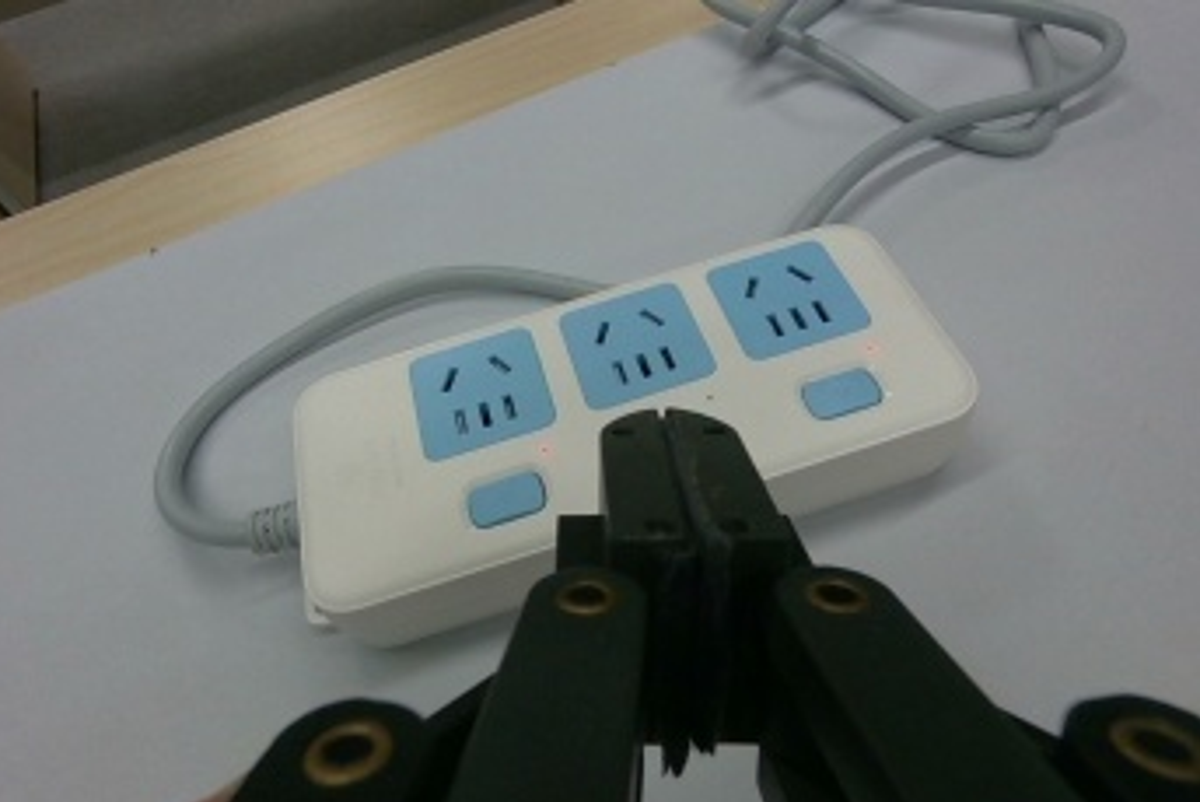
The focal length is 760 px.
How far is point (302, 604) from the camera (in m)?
0.201
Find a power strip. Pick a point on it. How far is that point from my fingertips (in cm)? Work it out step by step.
Where the fingertips would meet: at (670, 464), depth ≈ 11.2 cm
Power strip: at (386, 460), depth ≈ 18.9 cm
Forward = object depth − fingertip depth = 18.9 − 11.2 = 7.7 cm
Right of the fingertips ≈ -6.4 cm
Down from the fingertips ≈ 0.4 cm
Total distance = √(forward² + right² + down²) = √(7.7² + (-6.4)² + 0.4²) = 10.0 cm
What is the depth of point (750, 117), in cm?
29.7
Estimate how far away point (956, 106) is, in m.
0.267
